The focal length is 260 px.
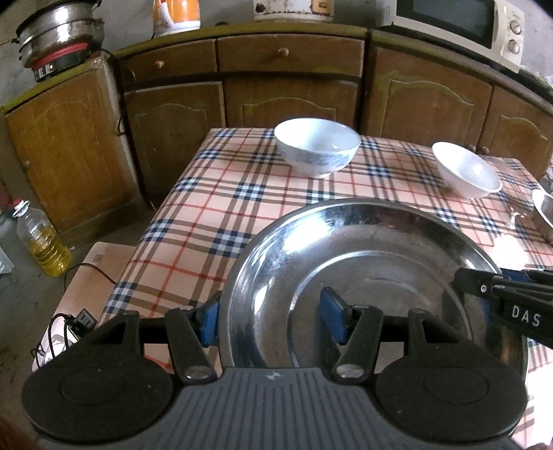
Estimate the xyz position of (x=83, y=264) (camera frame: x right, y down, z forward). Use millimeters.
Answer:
(-394, 57, 420)

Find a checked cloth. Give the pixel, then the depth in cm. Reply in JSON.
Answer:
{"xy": [221, 215], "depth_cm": 32.5}

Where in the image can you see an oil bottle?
(43, 238)

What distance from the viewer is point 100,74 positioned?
56.8cm

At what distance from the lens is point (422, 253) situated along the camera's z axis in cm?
18.7

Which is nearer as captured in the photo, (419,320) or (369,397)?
(369,397)

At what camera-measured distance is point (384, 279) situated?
180 millimetres

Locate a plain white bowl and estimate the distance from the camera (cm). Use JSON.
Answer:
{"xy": [466, 172], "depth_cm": 39.7}

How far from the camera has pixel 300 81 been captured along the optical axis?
1.938 feet

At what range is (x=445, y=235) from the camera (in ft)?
0.588

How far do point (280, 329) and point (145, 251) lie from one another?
19.8 cm

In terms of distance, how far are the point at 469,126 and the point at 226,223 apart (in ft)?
2.396

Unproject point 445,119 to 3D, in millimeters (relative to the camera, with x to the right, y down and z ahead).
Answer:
(478, -328, 554)

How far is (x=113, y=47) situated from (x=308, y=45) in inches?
45.09

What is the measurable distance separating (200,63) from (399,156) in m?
0.561

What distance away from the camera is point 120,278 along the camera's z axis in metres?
0.253

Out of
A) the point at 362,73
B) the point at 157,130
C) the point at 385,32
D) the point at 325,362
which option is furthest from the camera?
the point at 157,130

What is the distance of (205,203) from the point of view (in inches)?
13.35

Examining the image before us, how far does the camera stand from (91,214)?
84.0cm

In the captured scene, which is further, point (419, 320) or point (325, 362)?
point (325, 362)
